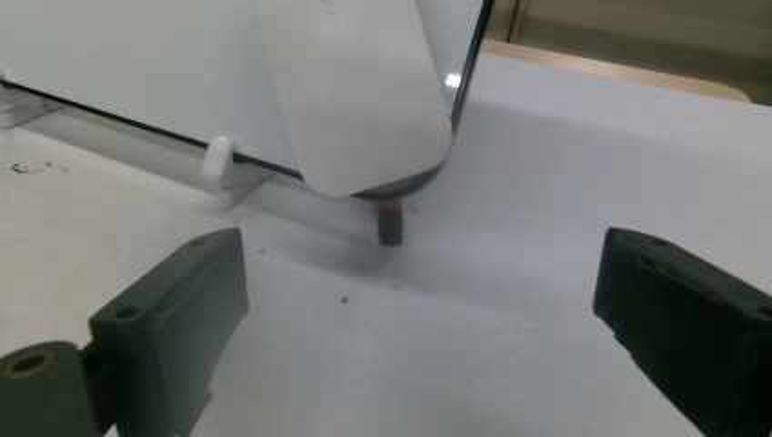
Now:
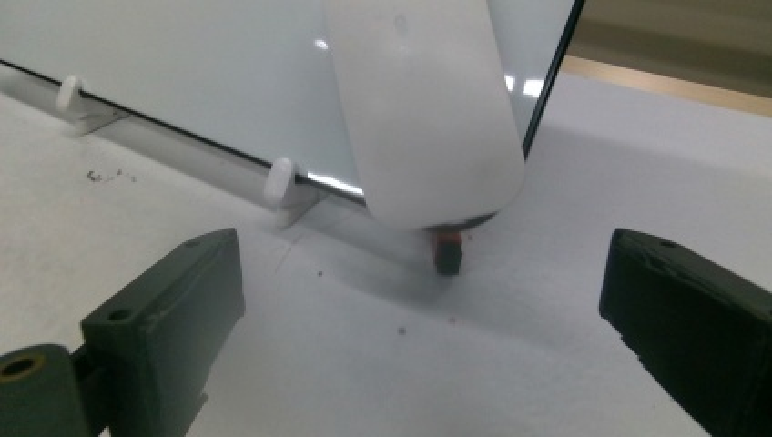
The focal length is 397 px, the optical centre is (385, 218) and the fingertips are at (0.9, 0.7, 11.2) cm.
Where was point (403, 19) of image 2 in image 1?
[332, 6]
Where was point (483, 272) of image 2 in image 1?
[426, 241]
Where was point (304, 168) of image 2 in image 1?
[242, 146]
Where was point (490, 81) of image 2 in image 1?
[417, 53]
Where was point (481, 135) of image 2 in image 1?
[407, 99]
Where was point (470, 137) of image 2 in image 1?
[397, 102]
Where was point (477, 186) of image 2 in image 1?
[407, 148]
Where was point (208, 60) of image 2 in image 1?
[138, 43]
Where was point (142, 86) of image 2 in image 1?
[71, 72]
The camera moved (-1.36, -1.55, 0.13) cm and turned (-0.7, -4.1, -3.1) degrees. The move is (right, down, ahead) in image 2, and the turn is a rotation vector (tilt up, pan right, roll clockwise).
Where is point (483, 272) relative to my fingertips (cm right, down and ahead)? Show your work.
In image 1: (426, 241)
Lens distortion: small
With the camera's turn undone = (426, 241) rotated by (0.7, 4.1, 3.1) degrees = (454, 239)
Parallax in y = 239 − 272 = -33 px
Pixels from centre = 239 − 218 = 21 px
Depth = (focal length × move down − pixels from centre × move ahead) / parallax = (397 × (-1.55) − 21 × 0.13) / (-33) = (-615.35 − 2.73) / (-33) = -618.08 / (-33) = 18.7 cm
Right of the camera = (x − centre x) × depth / focal length = (483 − 385) × 18.7 / 397 = 4.6 cm
Down from the camera = (y − centre y) × depth / focal length = (272 − 218) × 18.7 / 397 = 2.5 cm
Offset = (right, down, depth) − fingertips = (4.6, 2.5, 18.7) − (0.9, 0.7, 11.2) = (3.7, 1.8, 7.5) cm
Between the fingers? no
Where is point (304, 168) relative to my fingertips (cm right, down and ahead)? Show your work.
In image 1: (242, 146)
Lens distortion: small
With the camera's turn undone = (242, 146) rotated by (0.7, 4.1, 3.1) degrees = (277, 136)
Parallax in y = 136 − 168 = -32 px
Pixels from centre = 136 − 218 = -82 px
Depth = (focal length × move down − pixels from centre × move ahead) / parallax = (397 × (-1.55) − (-82) × 0.13) / (-32) = (-615.35 − (-10.66)) / (-32) = -604.69 / (-32) = 18.9 cm
Right of the camera = (x − centre x) × depth / focal length = (304 − 385) × 18.9 / 397 = -3.9 cm
Down from the camera = (y − centre y) × depth / focal length = (168 − 218) × 18.9 / 397 = -2.4 cm
Offset = (right, down, depth) − fingertips = (-3.9, -2.4, 18.9) − (0.9, 0.7, 11.2) = (-4.8, -3.1, 7.7) cm
Between the fingers? no
